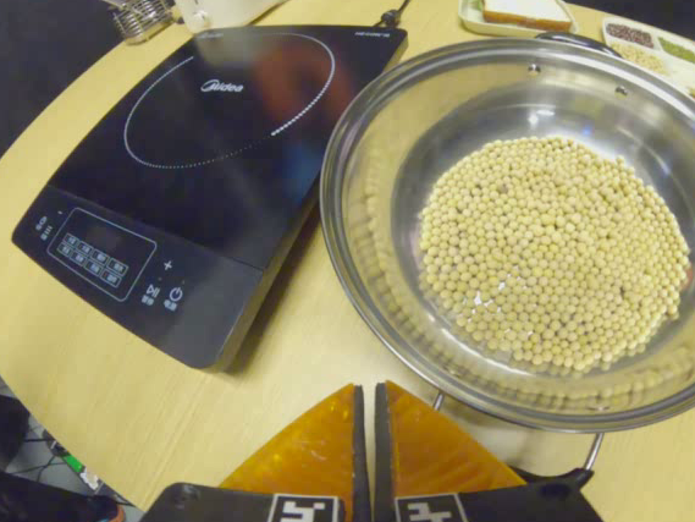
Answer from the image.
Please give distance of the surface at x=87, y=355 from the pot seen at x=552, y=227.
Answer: 362 mm
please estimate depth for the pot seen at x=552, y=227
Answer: 234 mm
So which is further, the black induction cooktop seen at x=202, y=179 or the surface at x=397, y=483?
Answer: the black induction cooktop seen at x=202, y=179
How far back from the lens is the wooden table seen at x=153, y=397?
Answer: 235 mm
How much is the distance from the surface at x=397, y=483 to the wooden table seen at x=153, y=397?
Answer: 215 mm
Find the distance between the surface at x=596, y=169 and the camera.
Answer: 246 mm
